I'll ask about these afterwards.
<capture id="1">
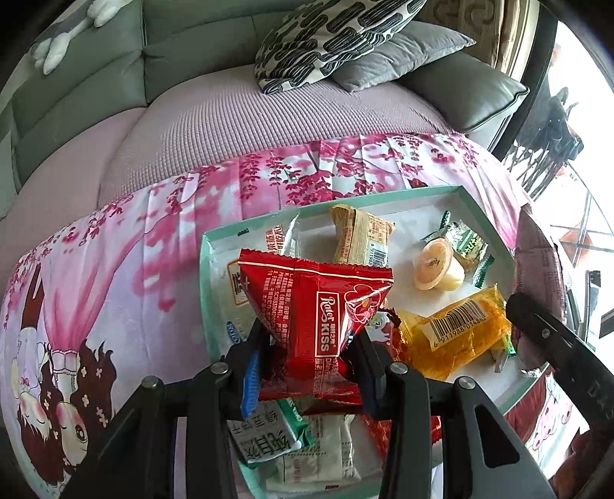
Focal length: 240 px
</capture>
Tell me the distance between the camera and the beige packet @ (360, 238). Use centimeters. about 17.3 cm
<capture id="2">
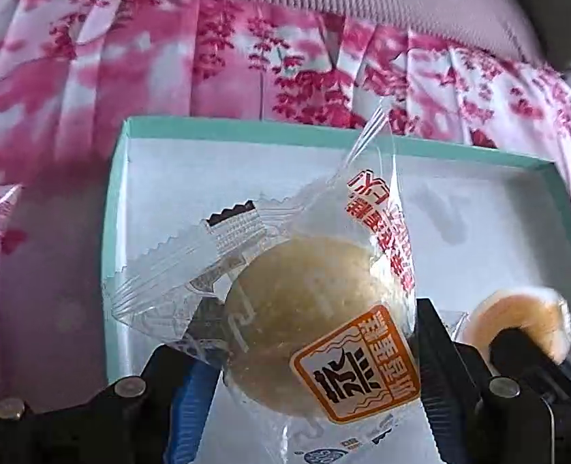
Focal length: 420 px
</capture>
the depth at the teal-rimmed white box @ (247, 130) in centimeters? about 18.9 cm
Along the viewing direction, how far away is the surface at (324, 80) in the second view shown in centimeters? about 25.6 cm
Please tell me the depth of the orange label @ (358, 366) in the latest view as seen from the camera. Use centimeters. about 9.5 cm
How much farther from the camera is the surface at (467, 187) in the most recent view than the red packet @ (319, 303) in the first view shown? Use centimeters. 16.3 cm
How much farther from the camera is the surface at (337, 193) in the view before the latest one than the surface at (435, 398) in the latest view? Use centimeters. 16.3 cm
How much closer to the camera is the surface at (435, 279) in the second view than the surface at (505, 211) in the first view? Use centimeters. 3.3 cm
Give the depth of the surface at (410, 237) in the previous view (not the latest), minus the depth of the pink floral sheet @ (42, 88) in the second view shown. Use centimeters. 3.3 cm
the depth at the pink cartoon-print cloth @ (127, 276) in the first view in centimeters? about 19.5 cm
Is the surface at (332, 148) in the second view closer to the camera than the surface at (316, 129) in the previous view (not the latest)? yes
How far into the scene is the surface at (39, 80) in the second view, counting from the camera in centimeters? about 18.9 cm
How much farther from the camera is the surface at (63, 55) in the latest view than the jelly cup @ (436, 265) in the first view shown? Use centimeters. 2.8 cm
